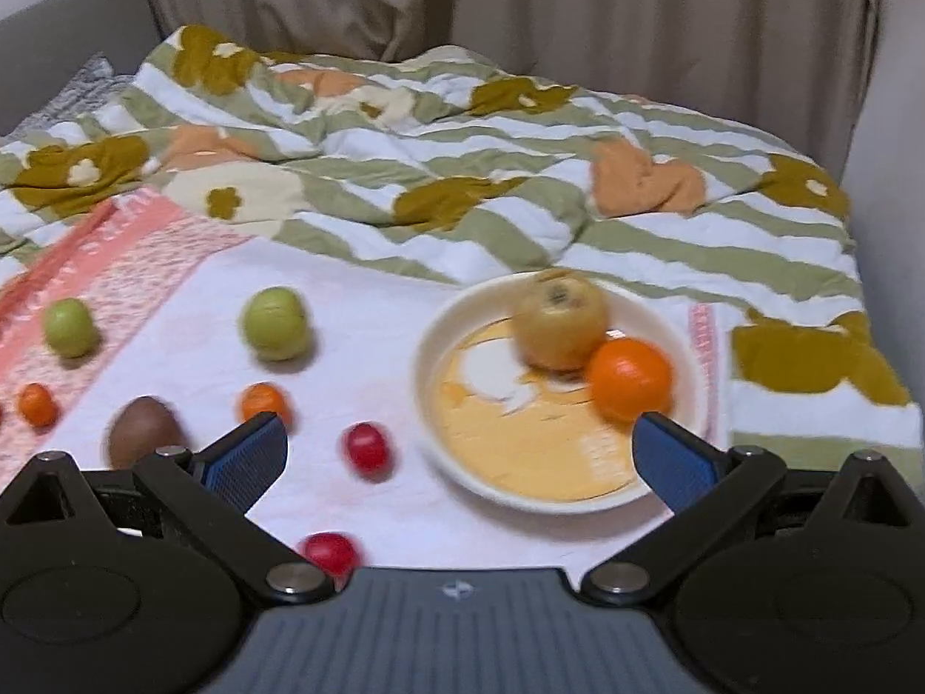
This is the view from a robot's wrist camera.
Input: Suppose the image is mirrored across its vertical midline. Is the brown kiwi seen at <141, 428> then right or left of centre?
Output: Right
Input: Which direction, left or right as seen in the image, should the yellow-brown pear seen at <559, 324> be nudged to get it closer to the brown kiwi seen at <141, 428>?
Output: Left
